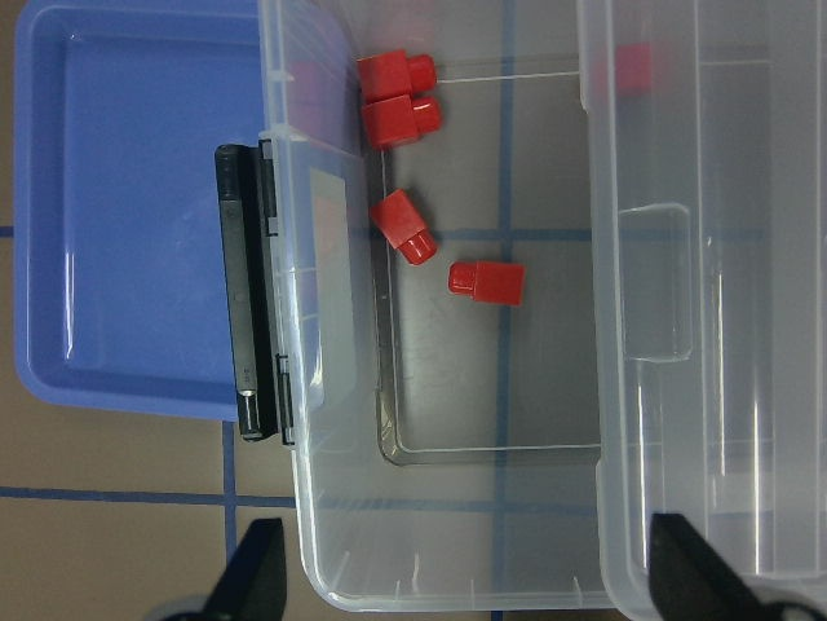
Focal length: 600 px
<question>Would a 50 cm advance of the TCP along its approach vector fall short of the grey-rimmed tray at column 491, row 446? Answer yes or no.</question>
<answer>No</answer>
<question>does the tool need to go right to center on the grey-rimmed tray at column 491, row 446
Answer yes or no.</question>
<answer>Yes</answer>
